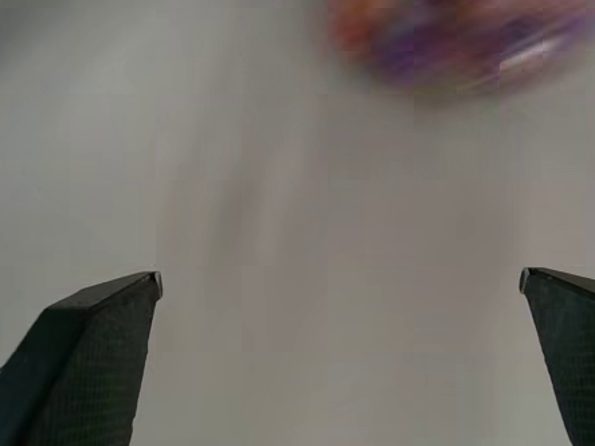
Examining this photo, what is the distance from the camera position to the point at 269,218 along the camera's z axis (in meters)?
0.204

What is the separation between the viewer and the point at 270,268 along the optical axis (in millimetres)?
189

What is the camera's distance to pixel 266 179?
0.705ft

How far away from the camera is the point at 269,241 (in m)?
0.198

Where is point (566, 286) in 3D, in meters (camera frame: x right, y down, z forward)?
(0.046, 0.011, 0.087)

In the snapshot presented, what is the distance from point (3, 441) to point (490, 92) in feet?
0.685

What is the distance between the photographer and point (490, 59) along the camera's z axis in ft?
0.678

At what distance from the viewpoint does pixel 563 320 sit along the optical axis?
8.7cm

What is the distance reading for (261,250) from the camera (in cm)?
19.6

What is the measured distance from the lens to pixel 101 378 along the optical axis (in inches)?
2.93

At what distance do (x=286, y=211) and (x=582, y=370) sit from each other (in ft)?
0.450

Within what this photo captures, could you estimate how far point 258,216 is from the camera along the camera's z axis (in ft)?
0.675

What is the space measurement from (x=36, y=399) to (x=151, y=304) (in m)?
0.039

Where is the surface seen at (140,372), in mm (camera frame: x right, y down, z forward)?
(-28, 26, 92)

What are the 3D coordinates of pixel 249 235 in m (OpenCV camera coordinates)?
(-0.019, 0.005, 0.201)
